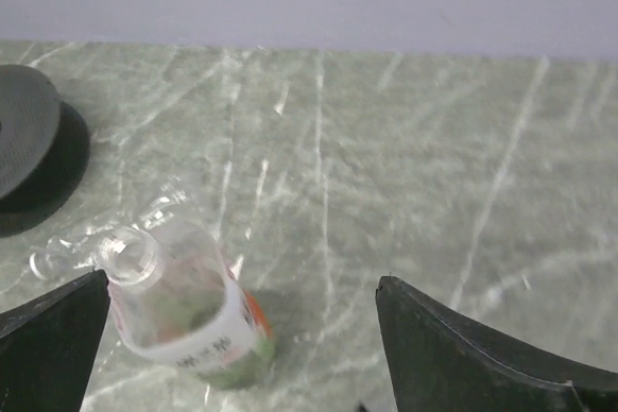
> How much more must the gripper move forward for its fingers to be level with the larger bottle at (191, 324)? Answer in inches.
1.7 in
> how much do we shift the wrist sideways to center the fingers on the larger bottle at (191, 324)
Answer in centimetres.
Left by 3.2 cm
